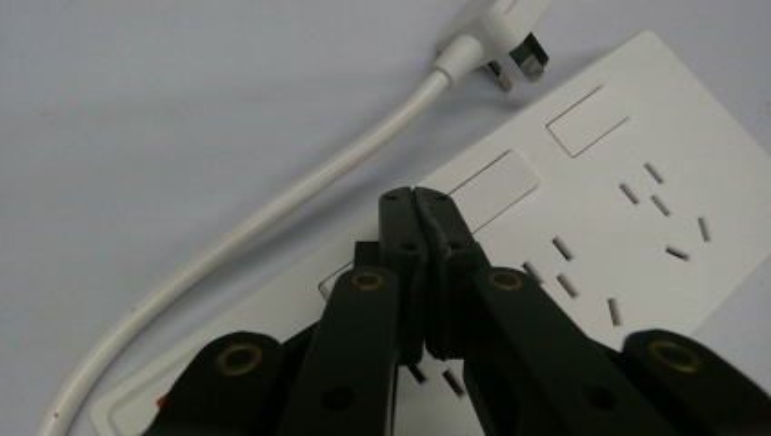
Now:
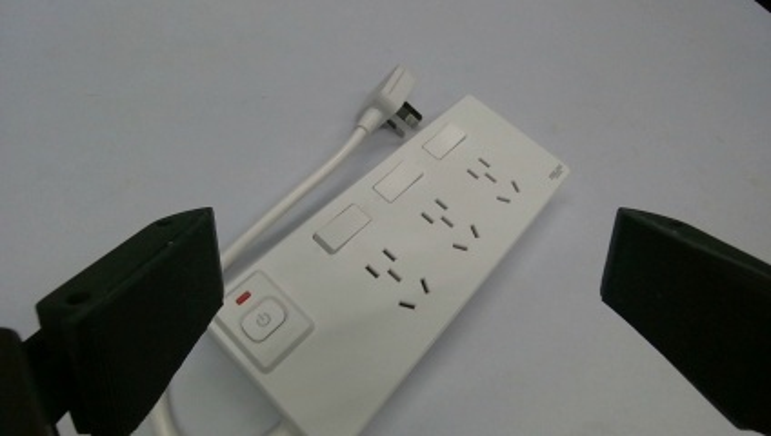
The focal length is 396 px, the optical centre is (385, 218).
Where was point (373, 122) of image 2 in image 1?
[465, 64]
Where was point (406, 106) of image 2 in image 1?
[528, 41]
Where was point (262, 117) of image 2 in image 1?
[282, 25]
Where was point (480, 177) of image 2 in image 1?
[643, 202]
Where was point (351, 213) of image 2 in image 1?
hidden
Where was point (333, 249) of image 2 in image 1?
hidden
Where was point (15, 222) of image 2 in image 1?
out of view
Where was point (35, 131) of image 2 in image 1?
out of view
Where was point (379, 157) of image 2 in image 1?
[462, 123]
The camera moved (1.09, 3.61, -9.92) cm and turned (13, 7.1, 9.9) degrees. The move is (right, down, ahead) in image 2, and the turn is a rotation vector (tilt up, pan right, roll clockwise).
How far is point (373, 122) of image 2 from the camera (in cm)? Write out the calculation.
Same point in image 1: (465, 64)
Lens distortion: small
With the camera's turn undone = (465, 64) rotated by (-13, -7.1, -9.9) degrees = (394, 155)
Shift in y = 155 - 122 = 33 px
Pixels from centre = 155 - 218 = -63 px
Depth = (focal length * move down - pixels from centre * move ahead) / shift = (396 * 3.61 - (-63) * (-9.92)) / 33 = (1429.56 - 624.96) / 33 = 804.6 / 33 = 24.4 cm
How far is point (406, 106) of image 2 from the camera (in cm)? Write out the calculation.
Same point in image 1: (528, 41)
Lens distortion: small
With the camera's turn undone = (528, 41) rotated by (-13, -7.1, -9.9) degrees = (445, 129)
Shift in x = 445 - 406 = 39 px
Pixels from centre = 445 - 385 = 60 px
Depth = (focal length * move right - pixels from centre * move ahead) / shift = (396 * 1.09 - 60 * (-9.92)) / 39 = (431.64 - (-595.2)) / 39 = 1026.84 / 39 = 26.3 cm
